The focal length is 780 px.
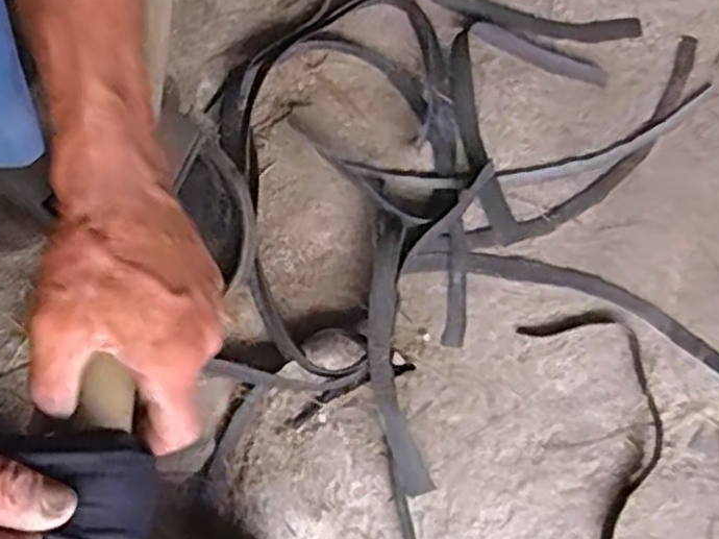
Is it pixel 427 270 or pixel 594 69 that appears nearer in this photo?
pixel 427 270

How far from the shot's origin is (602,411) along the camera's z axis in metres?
0.573

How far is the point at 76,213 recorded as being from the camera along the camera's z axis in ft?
1.091

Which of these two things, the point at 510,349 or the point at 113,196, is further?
the point at 510,349

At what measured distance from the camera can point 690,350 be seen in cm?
60.0

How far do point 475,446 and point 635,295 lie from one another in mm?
156

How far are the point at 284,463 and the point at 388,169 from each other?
21.1cm

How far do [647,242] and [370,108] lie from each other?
0.214m

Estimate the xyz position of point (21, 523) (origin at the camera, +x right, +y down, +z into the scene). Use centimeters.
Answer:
(-14.1, 10.6, 31.1)

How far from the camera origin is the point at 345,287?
543mm

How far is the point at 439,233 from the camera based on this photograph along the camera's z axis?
560 millimetres

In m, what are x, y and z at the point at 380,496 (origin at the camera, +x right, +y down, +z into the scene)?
(0.007, 0.141, 0.522)

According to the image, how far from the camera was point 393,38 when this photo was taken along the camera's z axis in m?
0.586

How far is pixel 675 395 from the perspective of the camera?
0.594 metres

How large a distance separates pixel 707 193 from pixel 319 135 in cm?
28.2

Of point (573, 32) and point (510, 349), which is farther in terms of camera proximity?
point (573, 32)

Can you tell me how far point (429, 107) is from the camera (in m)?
0.580

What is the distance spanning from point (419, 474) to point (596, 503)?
0.383 ft

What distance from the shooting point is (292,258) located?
533 mm

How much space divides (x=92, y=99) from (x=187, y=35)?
0.794 feet

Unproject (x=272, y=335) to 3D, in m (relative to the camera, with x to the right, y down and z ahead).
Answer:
(-0.059, 0.041, 0.504)

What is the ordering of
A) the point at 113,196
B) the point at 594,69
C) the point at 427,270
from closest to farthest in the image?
the point at 113,196 → the point at 427,270 → the point at 594,69

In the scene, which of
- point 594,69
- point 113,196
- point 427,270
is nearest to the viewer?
point 113,196
